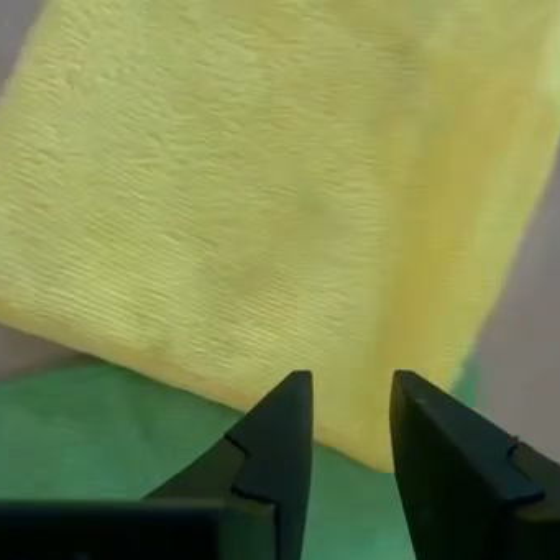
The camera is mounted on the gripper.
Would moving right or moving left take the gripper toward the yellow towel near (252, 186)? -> left
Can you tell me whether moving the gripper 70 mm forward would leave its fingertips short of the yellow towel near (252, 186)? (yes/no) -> yes
